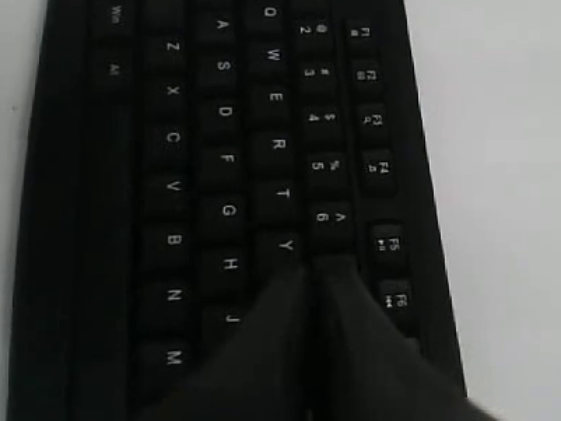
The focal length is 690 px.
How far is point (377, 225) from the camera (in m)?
0.241
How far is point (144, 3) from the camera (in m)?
0.272
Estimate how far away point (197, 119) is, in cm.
25.3
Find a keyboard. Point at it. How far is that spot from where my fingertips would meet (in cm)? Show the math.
Where the fingertips would meet: at (313, 350), depth ≈ 12.0 cm
Keyboard: at (225, 134), depth ≈ 25.2 cm
Forward = object depth − fingertip depth = 25.2 − 12.0 = 13.2 cm
Right of the fingertips ≈ -3.0 cm
Down from the fingertips ≈ -4.2 cm
Distance = √(forward² + right² + down²) = √(13.2² + (-3.0)² + (-4.2)²) = 14.2 cm
